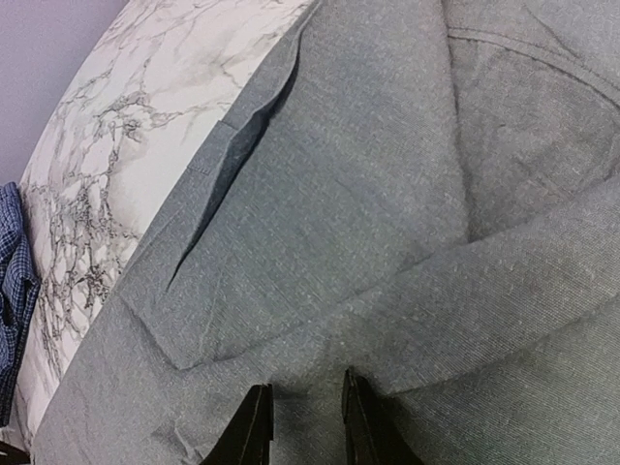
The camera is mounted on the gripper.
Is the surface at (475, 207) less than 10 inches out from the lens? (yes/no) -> yes
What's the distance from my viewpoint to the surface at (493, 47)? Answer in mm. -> 122 millimetres
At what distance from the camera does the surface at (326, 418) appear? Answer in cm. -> 11 centimetres
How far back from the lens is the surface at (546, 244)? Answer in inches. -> 4 inches
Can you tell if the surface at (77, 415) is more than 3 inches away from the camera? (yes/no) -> yes
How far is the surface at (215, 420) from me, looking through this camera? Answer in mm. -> 123 millimetres
